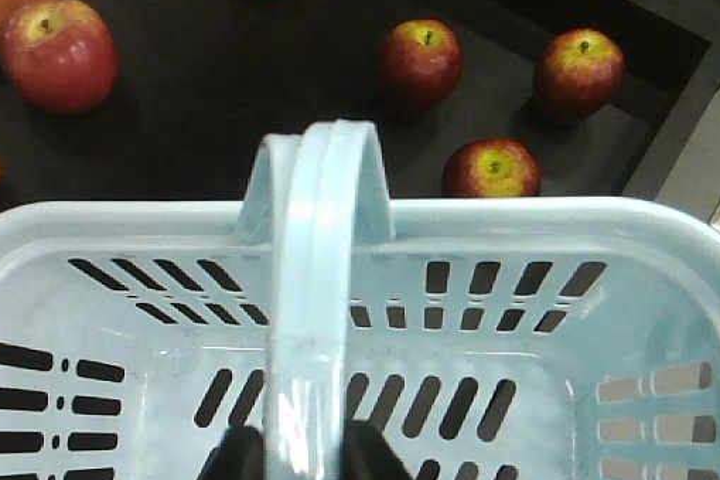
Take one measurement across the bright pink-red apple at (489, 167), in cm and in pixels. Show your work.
Real span ≈ 6.9 cm
Edges: (444, 167), (539, 167)
Span in pixels = 539 − 444 = 95 px
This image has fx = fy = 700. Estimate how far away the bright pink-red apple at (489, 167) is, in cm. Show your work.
Depth = focal length × real span / span in pixels = 700 × 6.9 / 95 = 50.8 cm
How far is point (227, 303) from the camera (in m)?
0.303
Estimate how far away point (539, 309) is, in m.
0.281
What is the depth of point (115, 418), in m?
0.333
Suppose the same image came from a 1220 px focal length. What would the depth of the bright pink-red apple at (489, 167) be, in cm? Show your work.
Depth = focal length × real span / span in pixels = 1220 × 6.9 / 95 = 88.6 cm
